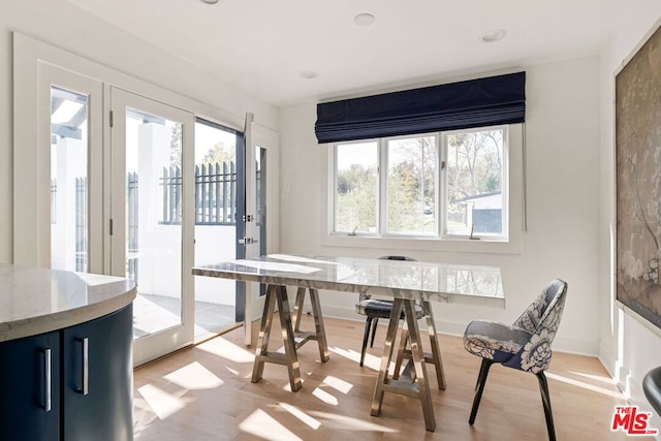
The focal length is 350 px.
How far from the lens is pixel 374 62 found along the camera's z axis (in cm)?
311

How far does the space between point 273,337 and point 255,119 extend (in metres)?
2.36

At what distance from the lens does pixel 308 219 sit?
13.8 ft

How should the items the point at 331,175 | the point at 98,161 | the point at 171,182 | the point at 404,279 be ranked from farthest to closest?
the point at 331,175
the point at 171,182
the point at 98,161
the point at 404,279

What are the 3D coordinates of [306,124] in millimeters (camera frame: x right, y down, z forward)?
(-291, -1152, 4176)

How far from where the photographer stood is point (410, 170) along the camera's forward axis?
372 centimetres

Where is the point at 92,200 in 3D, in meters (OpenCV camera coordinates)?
(-1.62, -0.13, 2.37)

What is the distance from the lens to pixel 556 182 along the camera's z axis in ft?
10.0

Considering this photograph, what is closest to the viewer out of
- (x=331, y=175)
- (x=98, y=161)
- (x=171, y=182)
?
(x=98, y=161)

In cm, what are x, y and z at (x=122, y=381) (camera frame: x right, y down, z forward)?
(-63, 49, 106)

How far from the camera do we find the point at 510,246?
10.5ft

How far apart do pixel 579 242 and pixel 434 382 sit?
180 centimetres

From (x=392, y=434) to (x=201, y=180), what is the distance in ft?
8.91

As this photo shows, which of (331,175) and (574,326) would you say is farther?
(331,175)

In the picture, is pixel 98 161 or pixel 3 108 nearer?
pixel 3 108

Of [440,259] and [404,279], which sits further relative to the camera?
[440,259]

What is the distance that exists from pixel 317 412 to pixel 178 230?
1.89 meters

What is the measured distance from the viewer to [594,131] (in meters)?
2.94

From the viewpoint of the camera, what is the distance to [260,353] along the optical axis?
2.45 m

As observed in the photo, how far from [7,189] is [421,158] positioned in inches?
130

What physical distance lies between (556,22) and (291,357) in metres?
2.96

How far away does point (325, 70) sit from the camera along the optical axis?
3.30 meters

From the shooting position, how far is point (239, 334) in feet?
11.3
